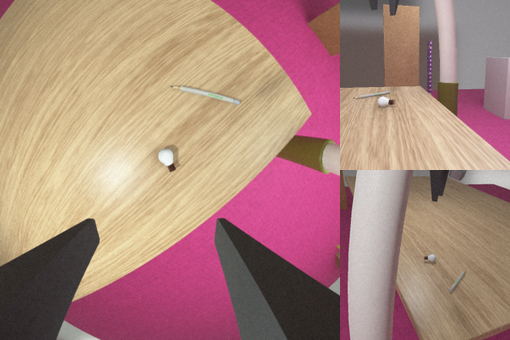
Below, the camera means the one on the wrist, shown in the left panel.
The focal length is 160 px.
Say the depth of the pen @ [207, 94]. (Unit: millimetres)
About 267 millimetres.
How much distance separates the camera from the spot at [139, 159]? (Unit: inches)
About 12.2 inches.
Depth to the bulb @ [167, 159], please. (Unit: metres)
About 0.281 metres.
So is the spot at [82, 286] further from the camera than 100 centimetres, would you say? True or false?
False.
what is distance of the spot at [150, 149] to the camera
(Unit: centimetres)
About 30.3 centimetres.
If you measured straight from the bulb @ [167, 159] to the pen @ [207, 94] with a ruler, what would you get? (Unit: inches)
About 5.4 inches.
